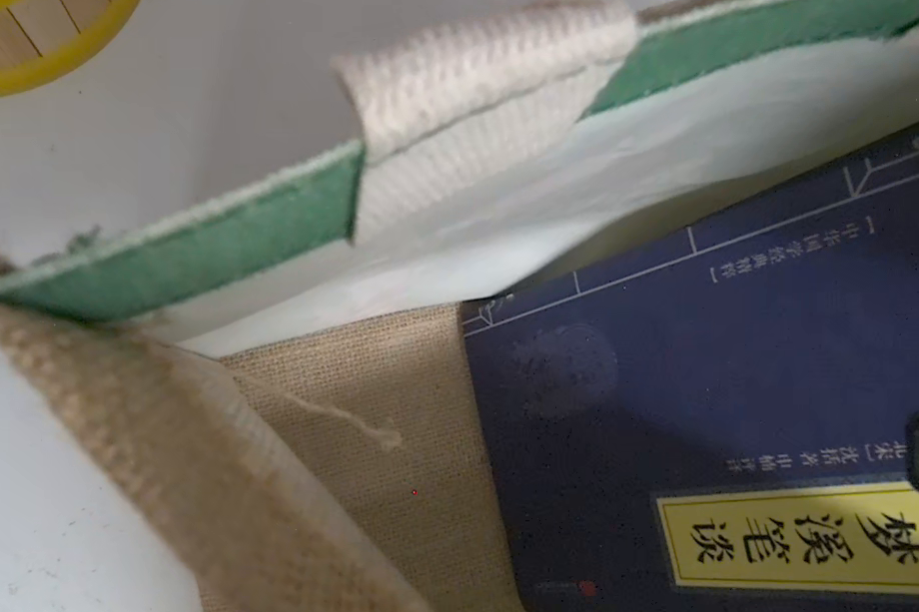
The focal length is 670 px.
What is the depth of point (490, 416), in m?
0.310
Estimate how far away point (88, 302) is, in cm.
7.9
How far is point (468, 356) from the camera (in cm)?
31.8
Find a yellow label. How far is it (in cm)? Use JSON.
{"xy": [868, 537], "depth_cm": 20.1}
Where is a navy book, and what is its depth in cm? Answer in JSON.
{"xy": [701, 383], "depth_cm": 23.3}
